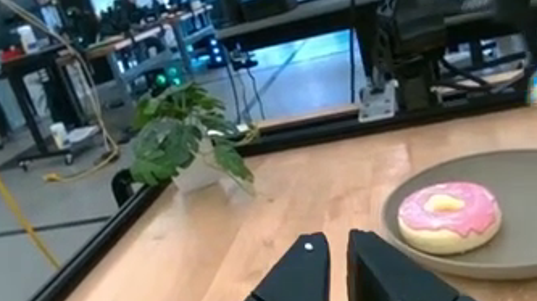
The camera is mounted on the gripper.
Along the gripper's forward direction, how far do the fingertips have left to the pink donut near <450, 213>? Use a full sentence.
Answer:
The axial distance from the jaws to the pink donut near <450, 213> is 278 mm.
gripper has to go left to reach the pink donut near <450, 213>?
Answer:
no
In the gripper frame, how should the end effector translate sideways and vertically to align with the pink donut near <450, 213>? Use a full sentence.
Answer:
The sideways and vertical offset from the gripper's axis to the pink donut near <450, 213> is 122 mm right and 131 mm down.
